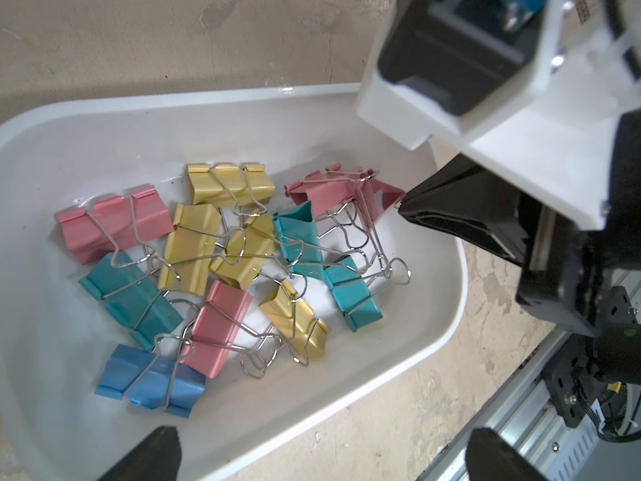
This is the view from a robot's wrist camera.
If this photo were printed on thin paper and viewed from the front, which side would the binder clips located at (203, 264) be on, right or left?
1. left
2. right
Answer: 1
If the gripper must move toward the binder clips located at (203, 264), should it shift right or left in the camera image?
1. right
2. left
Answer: 2
